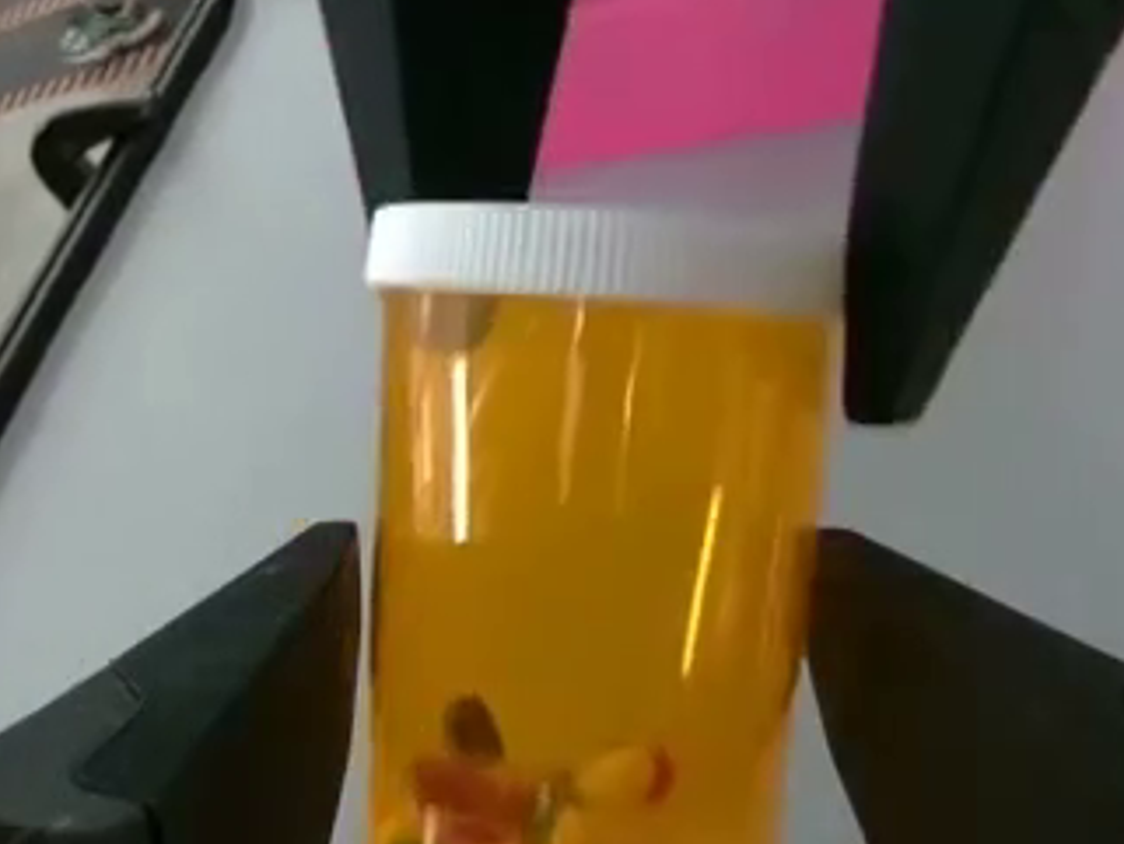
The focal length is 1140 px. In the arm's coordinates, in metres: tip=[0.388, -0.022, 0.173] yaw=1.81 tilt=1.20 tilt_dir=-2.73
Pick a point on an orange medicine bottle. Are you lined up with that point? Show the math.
Orange medicine bottle: at (597, 611)
Where the gripper would land if lowered straight down: (587, 572)
Offset right in the picture ~ 0.004 m
Offset up in the picture ~ -0.013 m
Picture right, in the arm's axes = (cos(yaw), sin(yaw)) = (cos(1.81), sin(1.81)) = (-0.237, 0.972)
Picture up, in the arm's axes = (-sin(yaw), cos(yaw)) = (-0.972, -0.237)
Move = offset right * picture right + offset up * picture up = 0.004 * (-0.237, 0.972) + (-0.013) * (-0.972, -0.237) = (0.012, 0.007) m
Goal = tip + move = (0.388, -0.022) + (0.012, 0.007) = (0.400, -0.015) m
Length of the move = sqrt(0.012**2 + 0.007**2) = 0.014 m
Lined up (within 0.02 m)? 0.014 < 0.02, so yes
